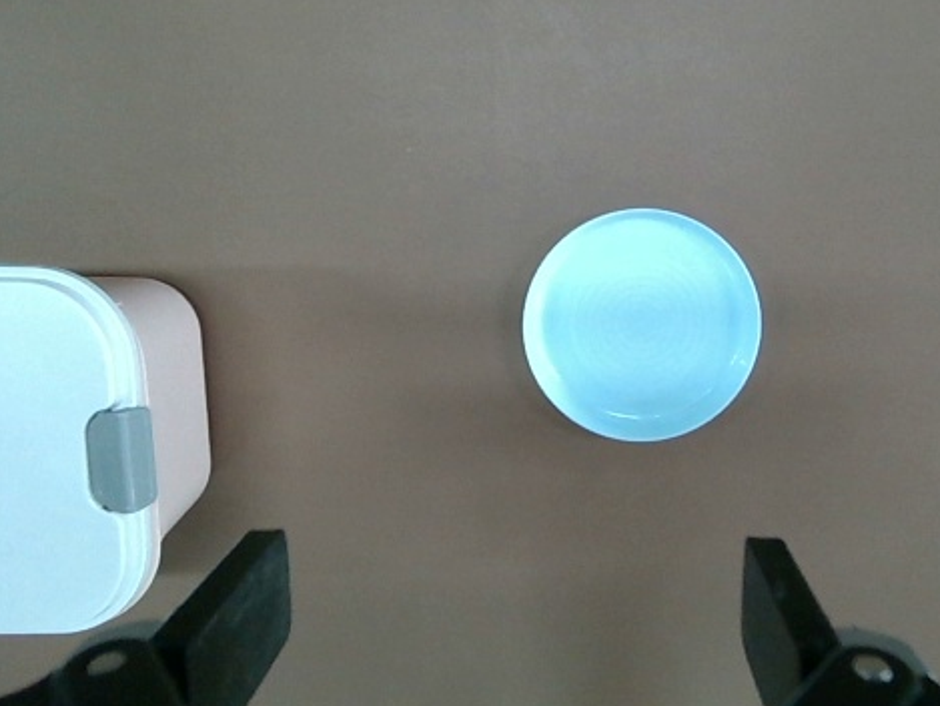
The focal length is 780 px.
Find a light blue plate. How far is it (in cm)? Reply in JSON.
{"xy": [642, 323], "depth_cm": 61.1}
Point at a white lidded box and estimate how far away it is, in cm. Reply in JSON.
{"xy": [21, 450], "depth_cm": 47.6}
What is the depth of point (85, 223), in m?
0.62
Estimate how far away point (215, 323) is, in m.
0.62
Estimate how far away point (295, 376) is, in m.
0.63
